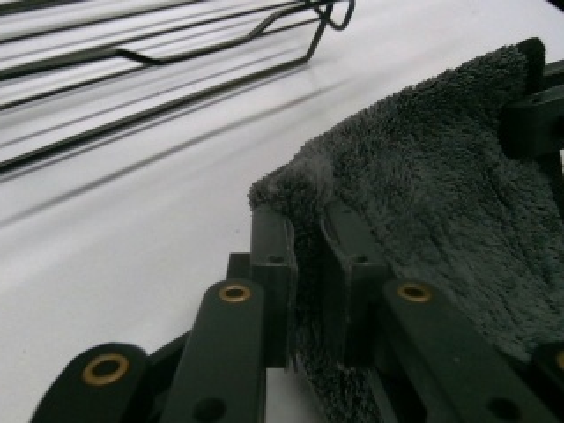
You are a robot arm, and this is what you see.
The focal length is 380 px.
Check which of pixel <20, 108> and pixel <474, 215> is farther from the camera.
pixel <20, 108>
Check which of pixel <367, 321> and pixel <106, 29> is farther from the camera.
pixel <106, 29>
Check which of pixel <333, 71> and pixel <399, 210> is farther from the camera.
pixel <333, 71>
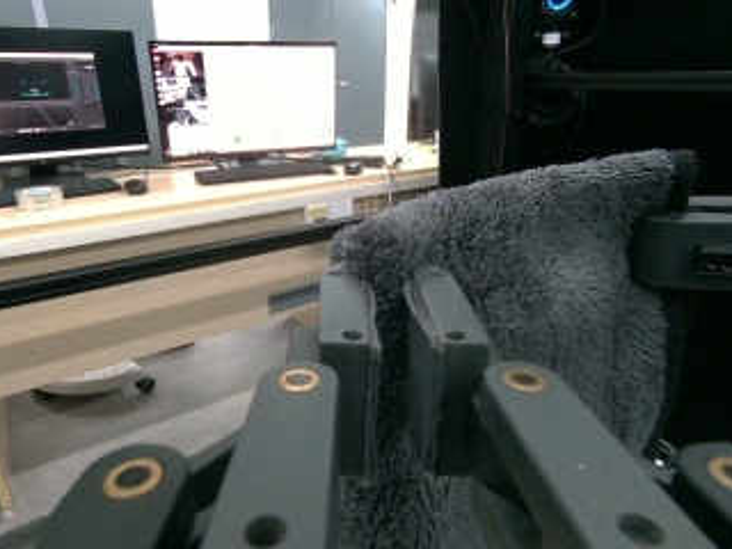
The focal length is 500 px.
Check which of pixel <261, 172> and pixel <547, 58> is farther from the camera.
pixel <261, 172>
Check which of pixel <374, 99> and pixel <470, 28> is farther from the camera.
pixel <374, 99>
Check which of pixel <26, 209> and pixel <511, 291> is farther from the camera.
pixel <26, 209>
